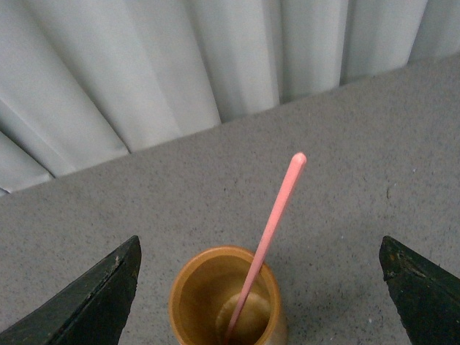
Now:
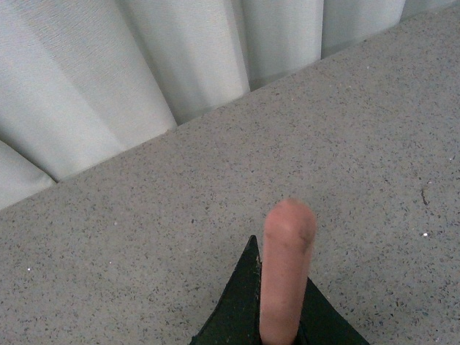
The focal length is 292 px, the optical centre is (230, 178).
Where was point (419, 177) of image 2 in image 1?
[388, 180]
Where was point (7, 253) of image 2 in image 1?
[95, 194]
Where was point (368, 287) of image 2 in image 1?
[335, 244]
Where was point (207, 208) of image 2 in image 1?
[235, 182]
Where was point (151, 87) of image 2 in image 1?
[208, 93]
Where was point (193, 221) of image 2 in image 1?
[225, 189]
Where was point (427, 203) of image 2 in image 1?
[389, 197]
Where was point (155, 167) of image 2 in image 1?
[202, 150]
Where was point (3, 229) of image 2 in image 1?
[93, 179]
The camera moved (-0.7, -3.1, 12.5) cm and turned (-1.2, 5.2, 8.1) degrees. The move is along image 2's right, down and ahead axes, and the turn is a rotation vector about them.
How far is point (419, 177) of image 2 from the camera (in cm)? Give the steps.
Match in image 1: (388, 180)
Lens distortion: small
With the camera's turn undone = (388, 180) rotated by (1.2, -5.2, -8.1) degrees = (354, 154)
Shift in x = 354 - 419 = -65 px
Pixels from centre = 354 - 230 = 124 px
Depth = (focal length × move right - pixels from centre × move ahead) / shift = (292 × (-0.7) - 124 × 12.5) / (-65) = (-204.4 - 1550) / (-65) = -1754.4 / (-65) = 27.0 cm
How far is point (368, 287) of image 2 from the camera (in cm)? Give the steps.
Match in image 1: (335, 244)
Lens distortion: small
With the camera's turn undone = (335, 244) rotated by (1.2, -5.2, -8.1) degrees = (313, 223)
Shift in y = 223 - 287 = -64 px
Pixels from centre = 223 - 178 = 45 px
Depth = (focal length × move down - pixels from centre × move ahead) / shift = (292 × (-3.1) - 45 × 12.5) / (-64) = (-905.2 - 562.5) / (-64) = -1467.7 / (-64) = 22.9 cm
